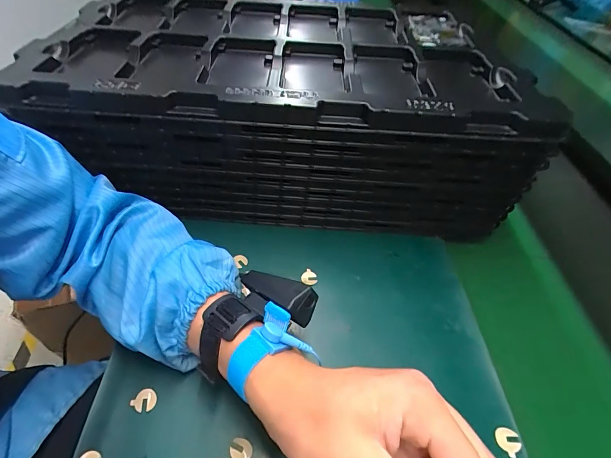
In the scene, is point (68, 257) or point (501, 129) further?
point (501, 129)

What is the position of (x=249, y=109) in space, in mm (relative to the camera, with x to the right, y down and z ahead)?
(-52, -112, 303)

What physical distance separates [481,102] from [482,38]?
2.322ft

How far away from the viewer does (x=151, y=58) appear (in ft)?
1.267

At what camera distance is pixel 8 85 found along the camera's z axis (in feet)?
0.936

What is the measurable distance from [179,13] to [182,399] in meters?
0.520

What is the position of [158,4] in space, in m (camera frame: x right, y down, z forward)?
(-0.195, -0.298, 0.416)

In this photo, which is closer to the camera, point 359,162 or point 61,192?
point 61,192

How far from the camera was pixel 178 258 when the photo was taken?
27.5 centimetres

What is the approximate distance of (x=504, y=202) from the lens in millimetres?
402

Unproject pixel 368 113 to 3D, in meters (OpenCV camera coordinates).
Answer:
(0.059, -0.112, 0.321)

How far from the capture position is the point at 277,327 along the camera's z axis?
0.808 feet

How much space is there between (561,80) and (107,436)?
1.453 m

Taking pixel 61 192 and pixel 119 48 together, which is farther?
pixel 119 48

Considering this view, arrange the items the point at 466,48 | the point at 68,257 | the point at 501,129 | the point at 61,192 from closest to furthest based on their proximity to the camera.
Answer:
the point at 61,192 < the point at 68,257 < the point at 501,129 < the point at 466,48

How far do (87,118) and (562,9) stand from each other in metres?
1.628

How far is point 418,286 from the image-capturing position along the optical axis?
1.256 ft

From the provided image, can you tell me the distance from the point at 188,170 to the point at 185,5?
283 mm

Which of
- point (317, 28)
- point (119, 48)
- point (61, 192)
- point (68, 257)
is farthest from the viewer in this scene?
point (317, 28)

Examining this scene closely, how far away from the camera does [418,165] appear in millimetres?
352

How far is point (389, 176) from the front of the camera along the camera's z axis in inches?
14.38

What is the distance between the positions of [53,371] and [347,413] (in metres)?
0.434

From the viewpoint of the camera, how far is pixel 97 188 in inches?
11.87
